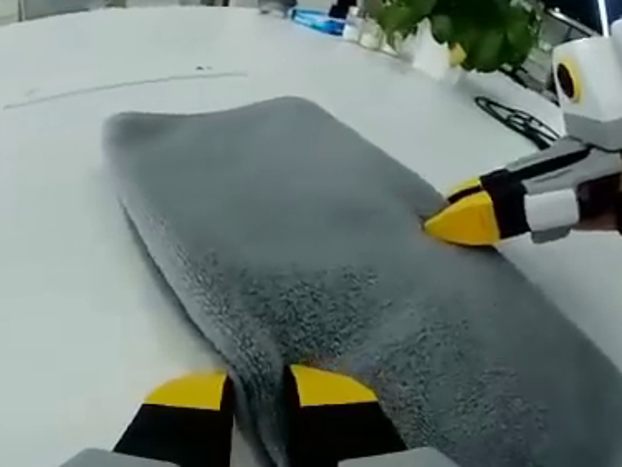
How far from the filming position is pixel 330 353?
12.7 centimetres

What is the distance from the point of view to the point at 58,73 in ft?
0.969

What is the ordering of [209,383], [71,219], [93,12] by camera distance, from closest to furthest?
[209,383] → [71,219] → [93,12]

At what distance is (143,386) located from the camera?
0.112 m

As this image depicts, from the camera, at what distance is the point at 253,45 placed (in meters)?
0.509

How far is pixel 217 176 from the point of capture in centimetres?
18.2

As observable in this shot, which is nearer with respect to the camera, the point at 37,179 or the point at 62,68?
the point at 37,179

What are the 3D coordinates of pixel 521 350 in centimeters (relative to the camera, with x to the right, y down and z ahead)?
(10.8, 6.0, 14.8)

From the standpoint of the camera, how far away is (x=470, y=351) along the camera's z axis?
140 mm

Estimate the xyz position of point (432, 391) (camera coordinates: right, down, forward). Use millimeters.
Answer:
(49, 62, 123)

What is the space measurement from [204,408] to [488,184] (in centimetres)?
21.0

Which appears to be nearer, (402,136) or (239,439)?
(239,439)

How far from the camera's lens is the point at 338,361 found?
0.125m

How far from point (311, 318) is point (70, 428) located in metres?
0.103

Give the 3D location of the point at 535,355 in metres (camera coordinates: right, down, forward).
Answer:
(0.118, 0.064, 0.148)

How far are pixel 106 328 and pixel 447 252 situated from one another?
0.177 meters

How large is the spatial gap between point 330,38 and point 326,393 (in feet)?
2.580

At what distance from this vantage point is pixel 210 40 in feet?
1.610

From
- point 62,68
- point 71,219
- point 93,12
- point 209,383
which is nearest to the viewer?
point 209,383

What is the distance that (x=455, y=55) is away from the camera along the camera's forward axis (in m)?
0.585

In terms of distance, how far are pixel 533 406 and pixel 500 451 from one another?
0.104 feet

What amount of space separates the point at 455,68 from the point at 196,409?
2.446 feet

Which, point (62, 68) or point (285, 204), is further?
point (62, 68)
